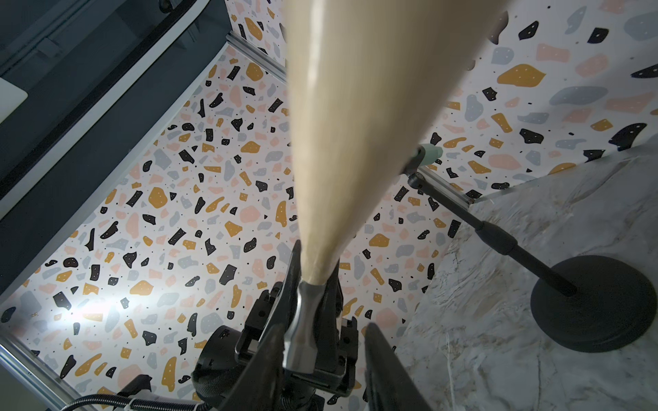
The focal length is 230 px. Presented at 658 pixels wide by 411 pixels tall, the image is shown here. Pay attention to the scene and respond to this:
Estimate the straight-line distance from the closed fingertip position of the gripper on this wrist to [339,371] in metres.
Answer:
0.106

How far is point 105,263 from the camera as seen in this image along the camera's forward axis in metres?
0.674

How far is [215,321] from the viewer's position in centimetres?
65.5

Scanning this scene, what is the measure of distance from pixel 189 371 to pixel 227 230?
14.31 inches

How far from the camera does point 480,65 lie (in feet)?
1.348

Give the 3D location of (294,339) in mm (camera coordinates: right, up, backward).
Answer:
(-20, -88, -161)

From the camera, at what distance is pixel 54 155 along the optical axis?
146.2 cm

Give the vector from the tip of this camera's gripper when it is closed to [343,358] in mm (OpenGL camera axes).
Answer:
(14, -62, -85)

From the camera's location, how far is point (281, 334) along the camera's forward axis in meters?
0.089

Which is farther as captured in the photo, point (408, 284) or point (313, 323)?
point (408, 284)

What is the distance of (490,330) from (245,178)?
69.0 centimetres

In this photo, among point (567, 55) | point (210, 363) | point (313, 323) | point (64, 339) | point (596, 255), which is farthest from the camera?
point (64, 339)

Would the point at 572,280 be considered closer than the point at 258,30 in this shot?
Yes

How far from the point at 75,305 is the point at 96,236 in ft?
0.596

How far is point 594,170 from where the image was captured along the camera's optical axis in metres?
0.378

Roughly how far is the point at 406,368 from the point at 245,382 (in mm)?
568

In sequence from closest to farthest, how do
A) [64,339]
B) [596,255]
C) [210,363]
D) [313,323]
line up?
[313,323], [210,363], [596,255], [64,339]

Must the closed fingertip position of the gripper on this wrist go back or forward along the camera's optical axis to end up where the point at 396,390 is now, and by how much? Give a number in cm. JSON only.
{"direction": "back", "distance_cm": 3.4}

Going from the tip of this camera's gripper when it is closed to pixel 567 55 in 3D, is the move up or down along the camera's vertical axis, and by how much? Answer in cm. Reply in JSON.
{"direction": "up", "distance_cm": 25.0}

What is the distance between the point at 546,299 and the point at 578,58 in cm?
31.8

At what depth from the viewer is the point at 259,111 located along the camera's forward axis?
30.52 inches

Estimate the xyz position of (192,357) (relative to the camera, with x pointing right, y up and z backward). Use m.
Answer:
(-0.362, -0.393, -0.633)

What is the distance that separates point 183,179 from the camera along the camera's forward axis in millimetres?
736

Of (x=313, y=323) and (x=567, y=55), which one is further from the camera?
(x=567, y=55)

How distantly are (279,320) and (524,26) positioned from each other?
1.597 feet

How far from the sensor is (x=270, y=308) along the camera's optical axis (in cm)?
21.8

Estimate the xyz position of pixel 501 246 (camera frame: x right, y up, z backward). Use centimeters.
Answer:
(21.9, -4.9, -28.3)
